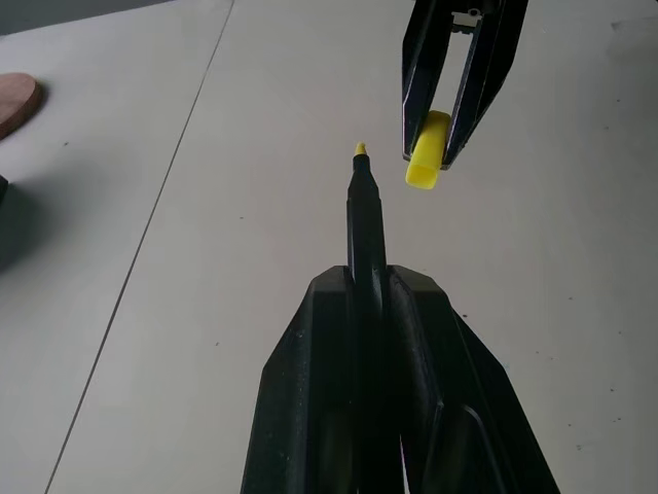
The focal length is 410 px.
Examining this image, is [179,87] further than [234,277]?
Yes

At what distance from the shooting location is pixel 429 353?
0.208ft

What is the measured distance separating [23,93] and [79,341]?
31.1 cm

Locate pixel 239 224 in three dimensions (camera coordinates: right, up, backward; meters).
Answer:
(-0.059, 0.016, -0.265)

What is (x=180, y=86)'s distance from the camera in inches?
14.73

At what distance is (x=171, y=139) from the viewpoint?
33.3 cm

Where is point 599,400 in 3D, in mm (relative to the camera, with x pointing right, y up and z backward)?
(115, -65, -170)

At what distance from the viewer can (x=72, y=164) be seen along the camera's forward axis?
340 millimetres

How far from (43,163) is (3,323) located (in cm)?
16.3

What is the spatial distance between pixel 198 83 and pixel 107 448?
1.004ft

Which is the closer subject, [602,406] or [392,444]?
[392,444]

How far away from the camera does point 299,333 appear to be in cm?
6.9

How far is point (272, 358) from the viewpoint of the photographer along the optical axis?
7.1 cm

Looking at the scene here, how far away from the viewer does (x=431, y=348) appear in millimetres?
64

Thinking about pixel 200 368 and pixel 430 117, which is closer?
pixel 430 117

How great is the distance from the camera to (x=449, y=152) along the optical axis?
0.442 ft

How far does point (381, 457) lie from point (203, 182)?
0.264 metres

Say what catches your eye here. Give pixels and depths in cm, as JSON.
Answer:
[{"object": "cap", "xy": [429, 166], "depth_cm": 12.8}]
